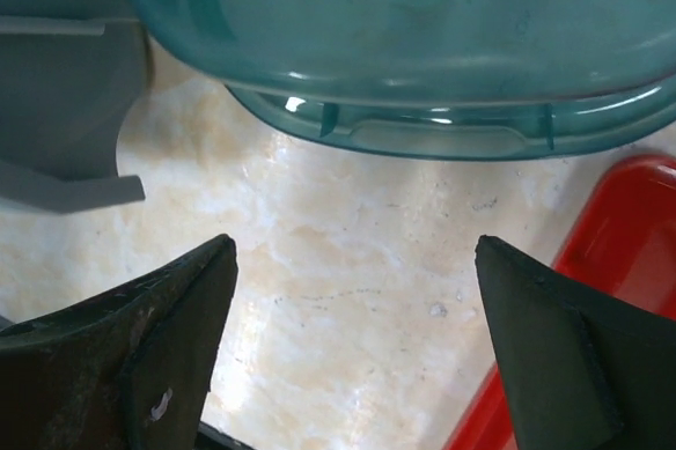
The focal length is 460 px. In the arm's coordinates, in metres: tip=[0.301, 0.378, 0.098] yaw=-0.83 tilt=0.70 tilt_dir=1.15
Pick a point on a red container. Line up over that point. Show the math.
Red container: pixel (654, 238)
Going straight down, the gripper lands at: (412, 189)
Error right in the picture: about 0.107 m
Error up in the picture: about -0.011 m
Picture right, in the arm's axes = (cos(yaw), sin(yaw)) = (cos(-0.83), sin(-0.83)) = (0.675, -0.738)
Picture up, in the arm's axes = (-sin(yaw), cos(yaw)) = (0.738, 0.675)
Move = error right * picture right + error up * picture up = 0.107 * (0.675, -0.738) + (-0.011) * (0.738, 0.675) = (0.064, -0.086) m
Goal = tip + move = (0.301, 0.378) + (0.064, -0.086) = (0.365, 0.292) m
Distance to move = sqrt(0.064^2 + (-0.086)^2) = 0.107 m
Lined up already (within 0.02 m)? 0.107 >= 0.02, so no
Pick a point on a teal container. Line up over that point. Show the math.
Teal container: pixel (446, 30)
Going straight down, the gripper lands at: (412, 189)
Error right in the picture: about 0.014 m
Error up in the picture: about 0.074 m
Picture right, in the arm's axes = (cos(yaw), sin(yaw)) = (cos(-0.83), sin(-0.83)) = (0.675, -0.738)
Picture up, in the arm's axes = (-sin(yaw), cos(yaw)) = (0.738, 0.675)
Move = error right * picture right + error up * picture up = 0.014 * (0.675, -0.738) + 0.074 * (0.738, 0.675) = (0.064, 0.040) m
Goal = tip + move = (0.301, 0.378) + (0.064, 0.040) = (0.365, 0.418) m
Distance to move = sqrt(0.064^2 + 0.040^2) = 0.075 m
Lined up already (within 0.02 m)? 0.075 >= 0.02, so no
